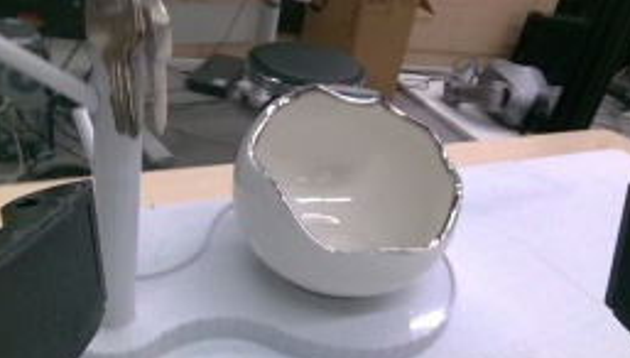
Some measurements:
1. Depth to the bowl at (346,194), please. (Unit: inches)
15
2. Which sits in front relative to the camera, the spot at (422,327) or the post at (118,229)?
post at (118,229)
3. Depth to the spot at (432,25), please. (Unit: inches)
121
